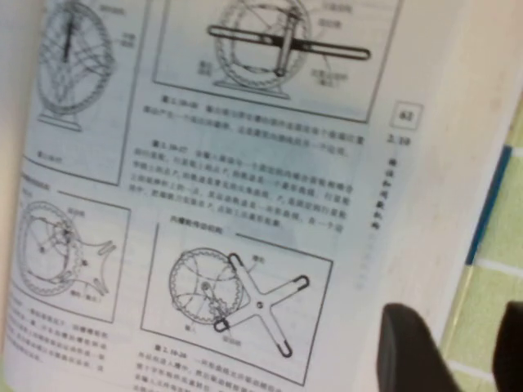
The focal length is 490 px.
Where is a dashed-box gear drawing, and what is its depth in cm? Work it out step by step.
Location: (57, 260)
Edge pixels: (58, 294), (70, 219)
Size in pixels = √((70 - 58)² + (294 - 219)²) = 76 px
Physical size ≈ 3.4 cm
Depth = focal length × physical size / size in pixels = 490 × 3.4 / 76 = 21.9 cm
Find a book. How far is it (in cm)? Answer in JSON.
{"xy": [240, 175], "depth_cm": 18.6}
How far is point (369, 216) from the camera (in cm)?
17.3
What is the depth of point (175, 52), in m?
0.186
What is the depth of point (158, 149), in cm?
19.3
